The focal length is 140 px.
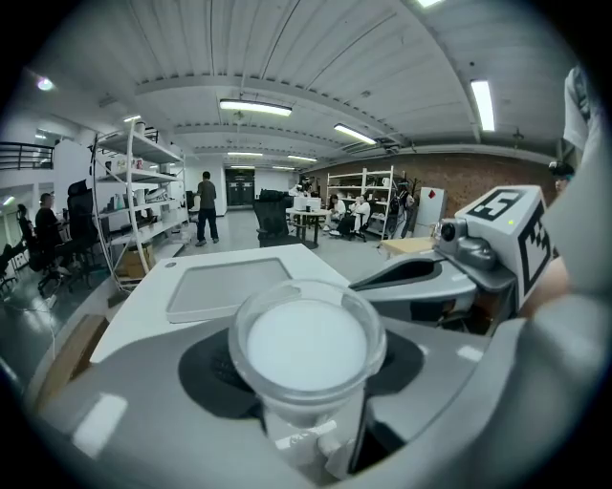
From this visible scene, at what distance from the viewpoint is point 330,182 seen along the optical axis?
18.243 ft

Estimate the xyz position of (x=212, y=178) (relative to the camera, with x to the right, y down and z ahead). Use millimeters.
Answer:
(-4003, -2871, 5279)

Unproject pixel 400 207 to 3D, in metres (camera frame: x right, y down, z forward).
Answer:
(1.852, -0.724, 2.495)

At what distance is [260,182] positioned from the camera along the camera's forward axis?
5.950 metres

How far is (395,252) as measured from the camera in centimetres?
89.5

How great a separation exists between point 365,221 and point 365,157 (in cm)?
263.7

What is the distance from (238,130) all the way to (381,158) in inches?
157.78

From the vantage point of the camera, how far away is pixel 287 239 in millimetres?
1887

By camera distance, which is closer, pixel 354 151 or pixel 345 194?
pixel 354 151

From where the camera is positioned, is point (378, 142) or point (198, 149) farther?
point (198, 149)

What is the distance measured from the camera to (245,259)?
604 mm

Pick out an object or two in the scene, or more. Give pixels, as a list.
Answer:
- cup (307, 345)

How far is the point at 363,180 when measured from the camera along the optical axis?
148.75 inches

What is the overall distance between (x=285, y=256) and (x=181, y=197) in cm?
656.9

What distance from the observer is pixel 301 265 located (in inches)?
22.72

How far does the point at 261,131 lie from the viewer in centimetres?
303.8

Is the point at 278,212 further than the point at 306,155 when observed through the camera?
No

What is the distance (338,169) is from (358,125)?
2.911 metres
